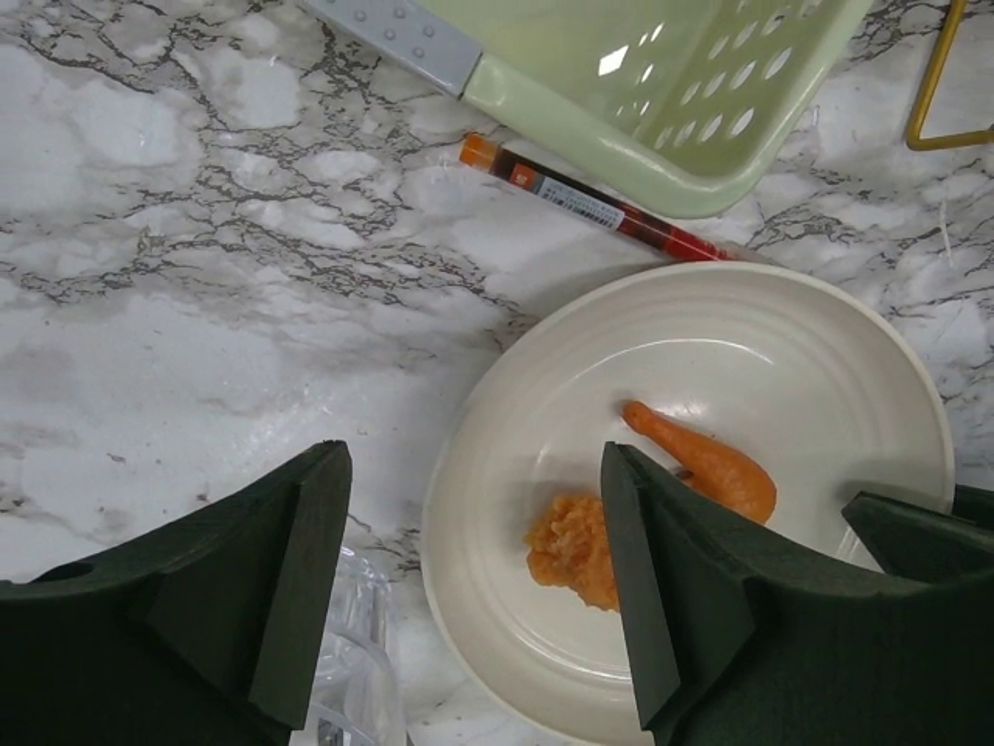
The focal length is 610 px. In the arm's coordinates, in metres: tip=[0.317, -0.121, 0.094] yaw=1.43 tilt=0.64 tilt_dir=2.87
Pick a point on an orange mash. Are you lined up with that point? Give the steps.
Orange mash: at (572, 547)
Where the gripper would land if lowered vertically: (466, 399)
Gap right in the image ≈ 0.035 m
Gap up in the image ≈ -0.051 m
Image right, in the arm's axes = (cos(yaw), sin(yaw)) = (cos(1.43), sin(1.43)) = (0.140, 0.990)
Image up, in the arm's axes = (-sin(yaw), cos(yaw)) = (-0.990, 0.140)
Move = gap right * image right + gap up * image up = 0.035 * (0.140, 0.990) + (-0.051) * (-0.990, 0.140) = (0.055, 0.028) m
Goal = tip + move = (0.317, -0.121) + (0.055, 0.028) = (0.372, -0.093) m
Distance to move = sqrt(0.055^2 + 0.028^2) = 0.062 m
Lined up (within 0.02 m)? 0.062 >= 0.02, so no
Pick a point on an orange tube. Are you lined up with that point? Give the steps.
Orange tube: at (598, 199)
Where the gripper would land if lowered vertically: (466, 399)
Gap right in the image ≈ 0.046 m
Gap up in the image ≈ 0.065 m
Image right, in the arm's axes = (cos(yaw), sin(yaw)) = (cos(1.43), sin(1.43)) = (0.140, 0.990)
Image up, in the arm's axes = (-sin(yaw), cos(yaw)) = (-0.990, 0.140)
Move = gap right * image right + gap up * image up = 0.046 * (0.140, 0.990) + 0.065 * (-0.990, 0.140) = (-0.058, 0.055) m
Goal = tip + move = (0.317, -0.121) + (-0.058, 0.055) = (0.259, -0.066) m
Distance to move = sqrt((-0.058)^2 + 0.055^2) = 0.080 m
Lined up (within 0.02 m)? 0.080 >= 0.02, so no
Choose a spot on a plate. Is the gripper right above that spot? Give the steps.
Plate: at (777, 366)
Where the gripper would land if lowered vertically: (466, 399)
Gap right in the image ≈ 0.121 m
Gap up in the image ≈ 0.004 m
Image right, in the arm's axes = (cos(yaw), sin(yaw)) = (cos(1.43), sin(1.43)) = (0.140, 0.990)
Image up, in the arm's axes = (-sin(yaw), cos(yaw)) = (-0.990, 0.140)
Move = gap right * image right + gap up * image up = 0.121 * (0.140, 0.990) + 0.004 * (-0.990, 0.140) = (0.013, 0.120) m
Goal = tip + move = (0.317, -0.121) + (0.013, 0.120) = (0.330, -0.001) m
Distance to move = sqrt(0.013^2 + 0.120^2) = 0.121 m
Lined up (within 0.02 m)? 0.121 >= 0.02, so no
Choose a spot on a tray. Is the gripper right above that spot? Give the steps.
Tray: at (668, 94)
Where the gripper would land if lowered vertically: (466, 399)
Gap right in the image ≈ 0.069 m
Gap up in the image ≈ 0.099 m
Image right, in the arm's axes = (cos(yaw), sin(yaw)) = (cos(1.43), sin(1.43)) = (0.140, 0.990)
Image up, in the arm's axes = (-sin(yaw), cos(yaw)) = (-0.990, 0.140)
Move = gap right * image right + gap up * image up = 0.069 * (0.140, 0.990) + 0.099 * (-0.990, 0.140) = (-0.088, 0.082) m
Goal = tip + move = (0.317, -0.121) + (-0.088, 0.082) = (0.229, -0.039) m
Distance to move = sqrt((-0.088)^2 + 0.082^2) = 0.120 m
Lined up (within 0.02 m)? 0.120 >= 0.02, so no
